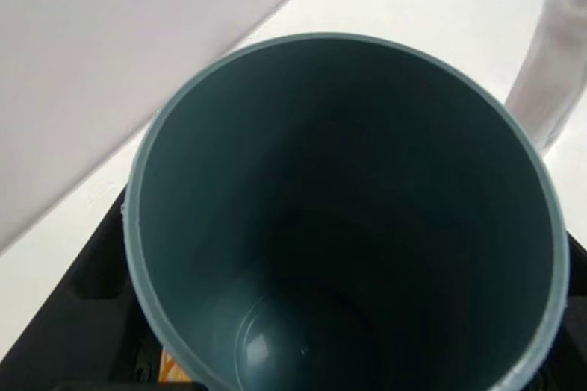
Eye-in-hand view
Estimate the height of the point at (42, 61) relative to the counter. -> Its height is 0.102 m.
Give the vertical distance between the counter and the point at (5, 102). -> Its height is 0.094 m.
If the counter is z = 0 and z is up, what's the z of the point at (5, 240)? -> It's 0.000 m up.
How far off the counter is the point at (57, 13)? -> Its height is 0.123 m.
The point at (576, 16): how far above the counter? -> Its height is 0.121 m.
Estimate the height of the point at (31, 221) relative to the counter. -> Its height is 0.000 m.
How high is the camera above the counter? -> The camera is at 0.284 m.
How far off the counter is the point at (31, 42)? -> Its height is 0.116 m.
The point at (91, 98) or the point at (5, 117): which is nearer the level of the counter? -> It's the point at (91, 98).
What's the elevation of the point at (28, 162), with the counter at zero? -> Its height is 0.046 m.
